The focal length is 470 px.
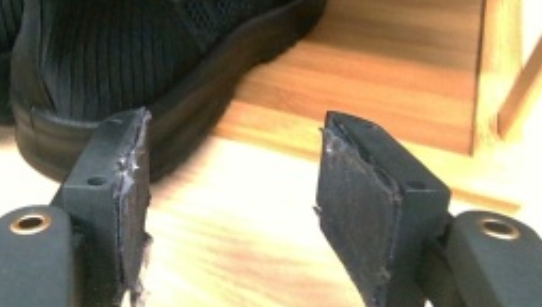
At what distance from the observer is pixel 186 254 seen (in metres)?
0.200

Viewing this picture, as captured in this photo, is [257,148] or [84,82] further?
[257,148]

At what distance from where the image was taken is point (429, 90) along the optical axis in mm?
261

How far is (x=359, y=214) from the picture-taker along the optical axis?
94mm

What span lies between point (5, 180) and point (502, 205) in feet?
0.771

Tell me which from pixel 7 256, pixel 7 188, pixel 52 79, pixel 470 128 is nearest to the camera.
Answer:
pixel 7 256

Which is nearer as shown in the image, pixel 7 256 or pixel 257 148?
pixel 7 256

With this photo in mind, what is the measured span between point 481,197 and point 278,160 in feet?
0.292

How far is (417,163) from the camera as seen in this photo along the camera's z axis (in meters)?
0.088

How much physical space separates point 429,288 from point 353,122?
4.0cm

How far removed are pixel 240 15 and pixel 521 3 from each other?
184 millimetres

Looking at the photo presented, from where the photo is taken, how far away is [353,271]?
9.7cm

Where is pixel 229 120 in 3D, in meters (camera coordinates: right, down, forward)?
(-0.022, -0.018, 0.244)

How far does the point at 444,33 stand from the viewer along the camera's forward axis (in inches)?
11.58

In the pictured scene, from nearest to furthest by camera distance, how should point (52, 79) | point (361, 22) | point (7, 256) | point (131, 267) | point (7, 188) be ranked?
point (7, 256)
point (131, 267)
point (52, 79)
point (7, 188)
point (361, 22)

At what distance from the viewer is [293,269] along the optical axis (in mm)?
198

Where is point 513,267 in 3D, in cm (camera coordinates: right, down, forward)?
(3.1, 1.5, 6.7)

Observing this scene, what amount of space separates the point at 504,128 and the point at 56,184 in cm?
21.6

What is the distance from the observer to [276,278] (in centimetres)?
19.6

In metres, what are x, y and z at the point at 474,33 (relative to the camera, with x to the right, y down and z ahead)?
(0.120, -0.072, 0.294)

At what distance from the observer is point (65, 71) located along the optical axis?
0.557 ft

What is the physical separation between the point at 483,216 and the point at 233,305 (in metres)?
0.130

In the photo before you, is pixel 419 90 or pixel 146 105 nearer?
pixel 146 105
